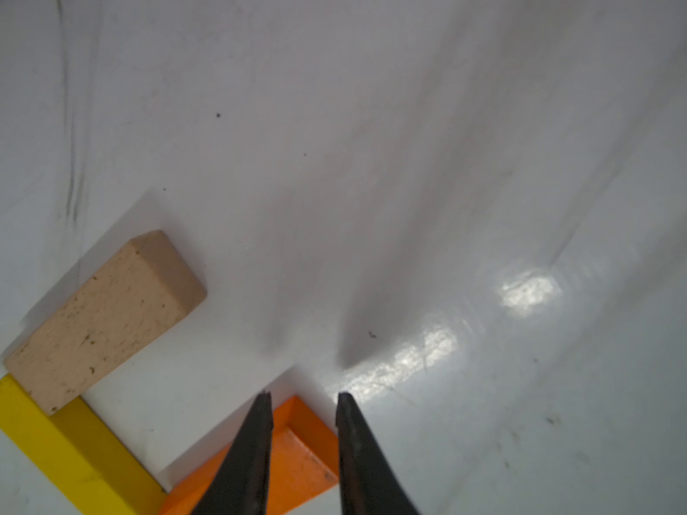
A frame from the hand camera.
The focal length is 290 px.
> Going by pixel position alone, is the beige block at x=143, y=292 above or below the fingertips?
Above.
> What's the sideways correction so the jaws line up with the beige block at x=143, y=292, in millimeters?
Left: 52 mm.
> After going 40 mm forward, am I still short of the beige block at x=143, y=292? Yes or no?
No.
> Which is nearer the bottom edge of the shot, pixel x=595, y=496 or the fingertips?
Pixel x=595, y=496.
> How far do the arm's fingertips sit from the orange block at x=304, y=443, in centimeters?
About 1.5 cm.
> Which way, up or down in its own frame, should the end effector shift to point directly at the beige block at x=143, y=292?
Up.
